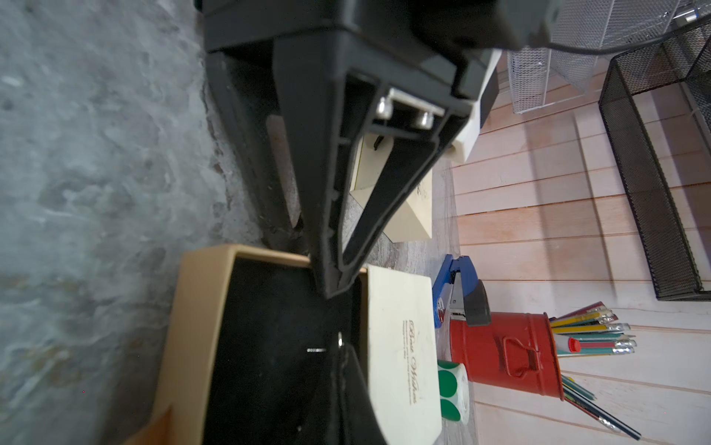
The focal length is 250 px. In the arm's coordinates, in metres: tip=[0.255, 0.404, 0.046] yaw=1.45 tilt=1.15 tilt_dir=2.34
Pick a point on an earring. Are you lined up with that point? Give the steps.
Earring: at (339, 339)
Where the gripper would land if lowered vertically: (283, 352)
Offset right in the image ≈ 0.002 m
Offset up in the image ≈ 0.006 m
Image right, in the arm's axes = (cos(yaw), sin(yaw)) = (cos(1.45), sin(1.45)) = (0.121, 0.993)
Image up, in the arm's axes = (-sin(yaw), cos(yaw)) = (-0.993, 0.121)
Move = offset right × image right + offset up × image up = 0.002 × (0.121, 0.993) + 0.006 × (-0.993, 0.121) = (-0.006, 0.003) m
Goal = tip + move = (0.255, 0.404) + (-0.006, 0.003) = (0.249, 0.407) m
Distance to move = √((-0.006)² + 0.003²) = 0.007 m
Lined up (within 0.02 m)? 0.007 < 0.02, so yes
